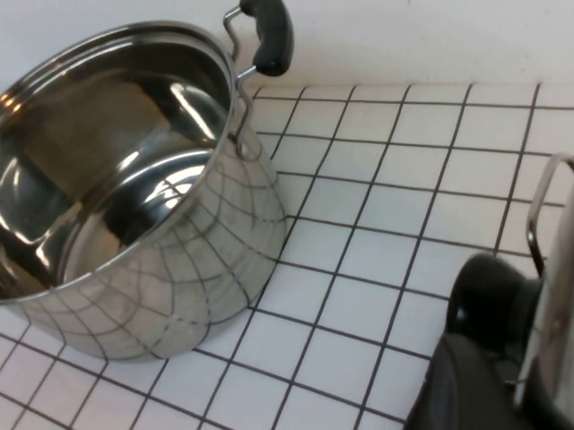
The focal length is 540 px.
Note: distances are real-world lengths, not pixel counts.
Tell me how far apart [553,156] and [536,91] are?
2.53 inches

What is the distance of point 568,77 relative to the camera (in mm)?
411

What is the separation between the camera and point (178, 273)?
318 millimetres

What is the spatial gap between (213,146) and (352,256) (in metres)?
0.163

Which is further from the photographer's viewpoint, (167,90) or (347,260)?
(167,90)

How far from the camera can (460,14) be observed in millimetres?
399

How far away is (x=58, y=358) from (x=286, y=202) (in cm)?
21.4

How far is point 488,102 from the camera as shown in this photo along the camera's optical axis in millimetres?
423

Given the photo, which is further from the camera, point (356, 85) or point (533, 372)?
point (356, 85)

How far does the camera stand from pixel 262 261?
0.378 m

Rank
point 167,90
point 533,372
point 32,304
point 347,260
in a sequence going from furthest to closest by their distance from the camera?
point 167,90 > point 347,260 > point 32,304 > point 533,372

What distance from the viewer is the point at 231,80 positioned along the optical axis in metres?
0.332

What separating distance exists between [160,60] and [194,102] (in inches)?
1.63

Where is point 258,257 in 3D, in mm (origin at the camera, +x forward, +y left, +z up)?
(373, 18, -21)

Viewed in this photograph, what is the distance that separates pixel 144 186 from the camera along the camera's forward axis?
478 mm

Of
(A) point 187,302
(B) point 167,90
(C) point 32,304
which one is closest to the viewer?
(C) point 32,304

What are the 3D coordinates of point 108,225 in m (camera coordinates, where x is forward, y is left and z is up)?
(0.469, 0.152, 0.001)

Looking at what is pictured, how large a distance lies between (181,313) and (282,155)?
0.181 m

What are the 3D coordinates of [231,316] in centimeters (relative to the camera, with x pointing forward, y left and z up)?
(38.0, 3.7, -6.3)

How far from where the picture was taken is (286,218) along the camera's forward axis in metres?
0.425

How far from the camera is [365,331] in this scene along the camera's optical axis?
0.352m

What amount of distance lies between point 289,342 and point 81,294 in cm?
14.2

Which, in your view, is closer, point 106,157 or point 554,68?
point 554,68
